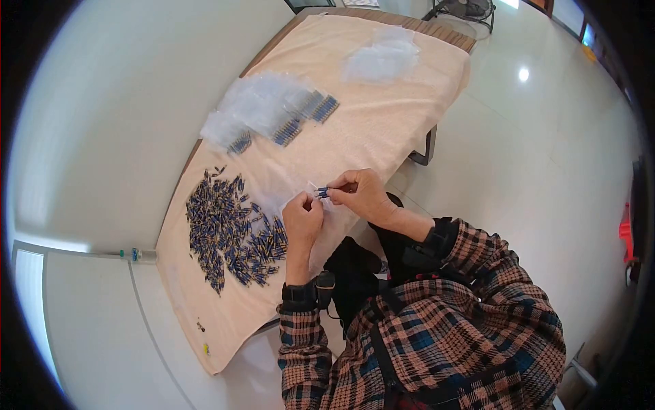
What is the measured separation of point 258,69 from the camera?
22.18 inches

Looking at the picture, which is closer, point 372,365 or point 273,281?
point 372,365

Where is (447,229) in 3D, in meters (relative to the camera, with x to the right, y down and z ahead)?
(0.189, 0.032, 0.291)

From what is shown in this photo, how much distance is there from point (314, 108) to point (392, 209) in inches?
11.87

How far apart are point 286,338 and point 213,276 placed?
35.2cm

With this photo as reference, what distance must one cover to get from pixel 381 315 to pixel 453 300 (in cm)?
16.3

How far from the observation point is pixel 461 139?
937mm

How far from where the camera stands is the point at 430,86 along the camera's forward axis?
0.35 m

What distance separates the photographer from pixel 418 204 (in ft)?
3.52

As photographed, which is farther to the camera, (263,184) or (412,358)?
(263,184)

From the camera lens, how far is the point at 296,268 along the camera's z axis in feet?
1.11

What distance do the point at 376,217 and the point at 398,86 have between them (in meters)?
0.29

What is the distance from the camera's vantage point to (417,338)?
22.0 centimetres

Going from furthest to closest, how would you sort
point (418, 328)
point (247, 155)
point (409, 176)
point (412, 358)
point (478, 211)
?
point (409, 176)
point (478, 211)
point (247, 155)
point (418, 328)
point (412, 358)

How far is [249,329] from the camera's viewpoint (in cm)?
46.7

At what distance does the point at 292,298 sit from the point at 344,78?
482 millimetres

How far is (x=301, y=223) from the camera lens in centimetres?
34.6

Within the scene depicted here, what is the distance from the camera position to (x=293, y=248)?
1.141 feet

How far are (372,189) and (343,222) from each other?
10.6cm

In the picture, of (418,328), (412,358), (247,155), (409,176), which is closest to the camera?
(412,358)

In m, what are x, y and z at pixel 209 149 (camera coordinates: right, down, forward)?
(-0.420, -0.209, 0.638)

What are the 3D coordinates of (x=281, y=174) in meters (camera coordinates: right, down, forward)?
(-0.106, -0.079, 0.472)

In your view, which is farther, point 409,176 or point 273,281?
point 409,176
